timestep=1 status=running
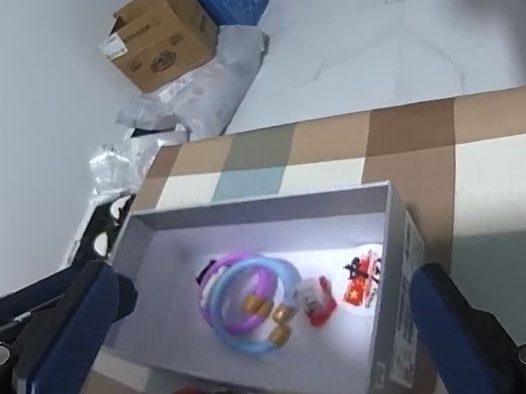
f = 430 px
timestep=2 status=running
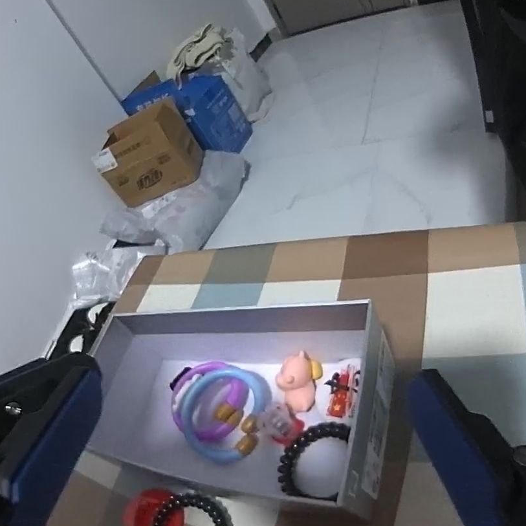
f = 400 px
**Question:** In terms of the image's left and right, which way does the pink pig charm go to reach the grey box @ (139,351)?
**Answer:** left

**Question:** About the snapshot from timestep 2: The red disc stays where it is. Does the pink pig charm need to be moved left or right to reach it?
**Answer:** left

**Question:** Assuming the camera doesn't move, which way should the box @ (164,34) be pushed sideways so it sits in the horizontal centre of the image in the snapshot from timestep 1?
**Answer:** right

